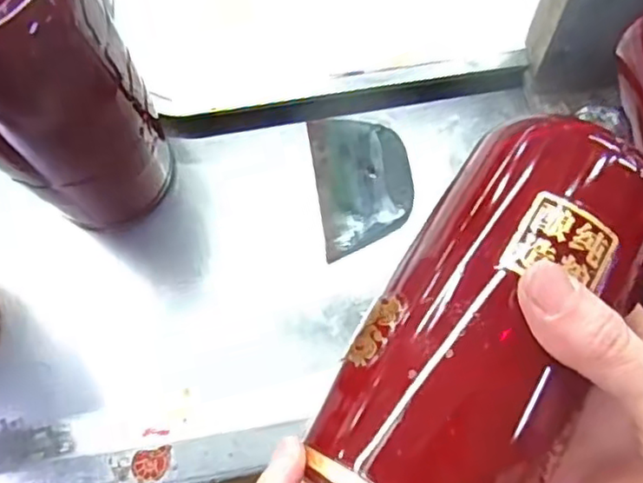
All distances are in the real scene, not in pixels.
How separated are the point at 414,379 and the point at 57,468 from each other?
230 millimetres

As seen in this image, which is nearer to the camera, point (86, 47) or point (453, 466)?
point (453, 466)

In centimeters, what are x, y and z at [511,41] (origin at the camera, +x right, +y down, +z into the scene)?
(11.8, -12.4, 39.8)

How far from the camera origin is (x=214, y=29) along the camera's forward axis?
17.34 inches

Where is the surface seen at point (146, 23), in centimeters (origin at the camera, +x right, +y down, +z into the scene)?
(-11.6, -14.5, 43.6)

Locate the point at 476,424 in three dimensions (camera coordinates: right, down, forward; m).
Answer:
(0.047, 0.055, 0.195)

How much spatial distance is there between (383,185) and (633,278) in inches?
7.07

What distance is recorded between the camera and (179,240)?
0.41 m

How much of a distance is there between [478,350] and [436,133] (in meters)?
0.23

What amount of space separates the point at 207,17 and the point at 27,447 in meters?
0.29

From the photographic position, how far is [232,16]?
44.5cm

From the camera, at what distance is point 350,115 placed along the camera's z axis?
40.8 centimetres

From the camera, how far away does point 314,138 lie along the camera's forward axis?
0.40 meters

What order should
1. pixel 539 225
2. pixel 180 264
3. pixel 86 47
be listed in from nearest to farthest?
pixel 539 225 < pixel 86 47 < pixel 180 264

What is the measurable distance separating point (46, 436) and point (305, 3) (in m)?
0.31

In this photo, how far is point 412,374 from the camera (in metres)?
0.20

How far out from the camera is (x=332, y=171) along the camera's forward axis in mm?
389

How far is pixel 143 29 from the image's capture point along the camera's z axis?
43.2 cm

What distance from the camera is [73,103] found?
31.5 centimetres

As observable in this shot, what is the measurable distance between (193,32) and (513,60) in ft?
0.69

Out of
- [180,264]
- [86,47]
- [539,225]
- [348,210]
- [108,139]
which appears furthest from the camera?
[180,264]

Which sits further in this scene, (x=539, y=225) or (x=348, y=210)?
(x=348, y=210)

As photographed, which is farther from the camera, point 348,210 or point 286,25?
point 286,25
